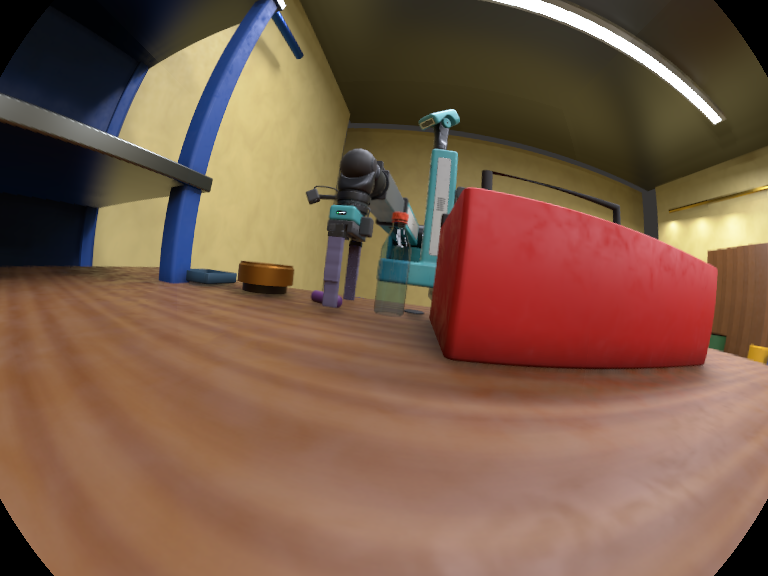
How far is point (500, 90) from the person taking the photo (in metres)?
3.396

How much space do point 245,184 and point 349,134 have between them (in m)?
4.606

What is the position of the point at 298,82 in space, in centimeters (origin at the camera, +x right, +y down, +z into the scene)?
(-114.8, -275.9, 266.2)

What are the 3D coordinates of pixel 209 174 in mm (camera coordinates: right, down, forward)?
(-1476, -960, 1751)

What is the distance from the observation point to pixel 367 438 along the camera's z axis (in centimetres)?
11.5

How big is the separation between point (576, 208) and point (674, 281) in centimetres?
713.6

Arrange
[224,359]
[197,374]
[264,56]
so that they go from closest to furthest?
[197,374] < [224,359] < [264,56]

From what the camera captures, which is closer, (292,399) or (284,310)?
(292,399)

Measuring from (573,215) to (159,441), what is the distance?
376 mm

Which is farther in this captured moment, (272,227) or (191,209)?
(272,227)

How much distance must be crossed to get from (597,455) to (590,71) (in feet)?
16.105

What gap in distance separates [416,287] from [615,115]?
18.555 ft

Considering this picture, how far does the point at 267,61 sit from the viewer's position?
6.284 ft

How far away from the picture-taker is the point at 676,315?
0.214 m

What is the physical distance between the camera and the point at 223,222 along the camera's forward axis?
6.842 feet

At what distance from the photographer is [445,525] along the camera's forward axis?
62 mm

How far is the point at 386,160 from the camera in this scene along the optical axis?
5815 mm

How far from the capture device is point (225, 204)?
2059mm

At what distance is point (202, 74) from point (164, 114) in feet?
1.707

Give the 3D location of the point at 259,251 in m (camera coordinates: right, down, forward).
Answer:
(-1.439, -0.422, 2.801)

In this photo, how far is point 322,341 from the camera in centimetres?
27.3

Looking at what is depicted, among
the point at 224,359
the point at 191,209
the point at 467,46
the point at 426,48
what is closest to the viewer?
the point at 224,359

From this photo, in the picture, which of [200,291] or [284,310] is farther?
[200,291]
